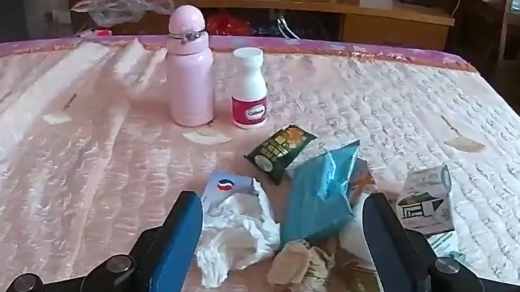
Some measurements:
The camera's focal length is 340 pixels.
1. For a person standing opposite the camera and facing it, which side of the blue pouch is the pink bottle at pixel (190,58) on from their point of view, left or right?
right
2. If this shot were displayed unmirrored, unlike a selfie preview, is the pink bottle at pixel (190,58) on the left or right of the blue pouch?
left
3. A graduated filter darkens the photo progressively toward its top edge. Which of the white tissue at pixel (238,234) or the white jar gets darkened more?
the white jar
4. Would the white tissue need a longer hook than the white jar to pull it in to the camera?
no
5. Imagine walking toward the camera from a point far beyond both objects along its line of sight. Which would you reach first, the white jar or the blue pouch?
the white jar
